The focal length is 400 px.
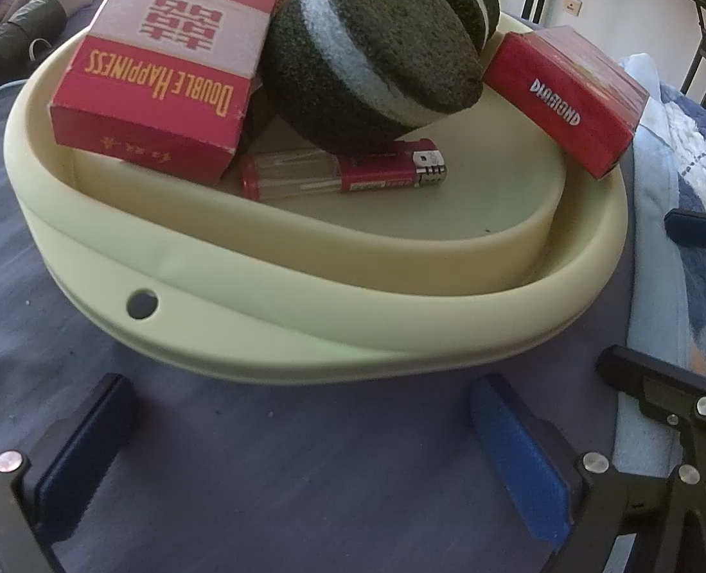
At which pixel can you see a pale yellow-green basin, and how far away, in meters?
(242, 332), 0.076 meters

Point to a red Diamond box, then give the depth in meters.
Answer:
(563, 101), 0.107 meters

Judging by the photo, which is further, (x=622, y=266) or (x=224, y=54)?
(x=622, y=266)

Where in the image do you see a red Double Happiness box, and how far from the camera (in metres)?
(171, 49), 0.084 metres

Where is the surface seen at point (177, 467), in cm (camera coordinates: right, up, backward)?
(-4.8, -5.2, -9.5)

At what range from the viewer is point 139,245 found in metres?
0.076

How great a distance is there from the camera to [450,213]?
0.142 metres

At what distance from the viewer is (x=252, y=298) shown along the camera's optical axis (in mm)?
76

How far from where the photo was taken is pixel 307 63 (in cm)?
9.8

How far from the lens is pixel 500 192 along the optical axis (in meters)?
0.147

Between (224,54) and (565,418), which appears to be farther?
(565,418)

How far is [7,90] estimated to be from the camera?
148 mm

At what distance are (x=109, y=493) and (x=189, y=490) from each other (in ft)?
0.082

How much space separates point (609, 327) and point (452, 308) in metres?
0.105

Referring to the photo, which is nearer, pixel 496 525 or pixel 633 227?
pixel 496 525

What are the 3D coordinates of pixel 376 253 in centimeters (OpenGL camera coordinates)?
(0.6, 0.8, -9.9)

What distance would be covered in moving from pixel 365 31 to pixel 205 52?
4.4cm

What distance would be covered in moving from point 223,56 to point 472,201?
0.102 metres

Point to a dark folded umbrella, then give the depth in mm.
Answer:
(17, 36), 143 mm

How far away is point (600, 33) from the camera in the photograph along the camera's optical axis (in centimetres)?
93.9

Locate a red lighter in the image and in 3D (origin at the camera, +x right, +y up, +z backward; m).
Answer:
(345, 171), at (-0.002, 0.040, -0.135)

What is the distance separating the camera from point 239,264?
0.077 meters
